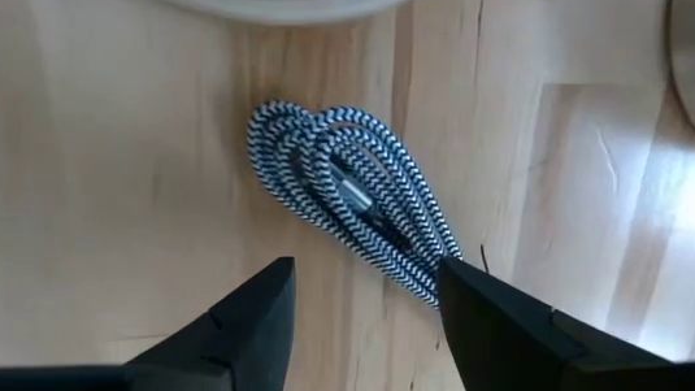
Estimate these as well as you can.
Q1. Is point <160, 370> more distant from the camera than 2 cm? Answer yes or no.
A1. Yes.

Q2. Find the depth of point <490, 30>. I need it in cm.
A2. About 11.9 cm.

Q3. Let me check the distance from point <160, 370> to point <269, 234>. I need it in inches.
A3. About 3.4 in.

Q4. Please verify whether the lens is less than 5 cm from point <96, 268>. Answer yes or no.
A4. No.

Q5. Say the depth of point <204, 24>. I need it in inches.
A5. About 4.1 in.

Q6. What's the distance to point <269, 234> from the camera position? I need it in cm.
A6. About 12.4 cm.

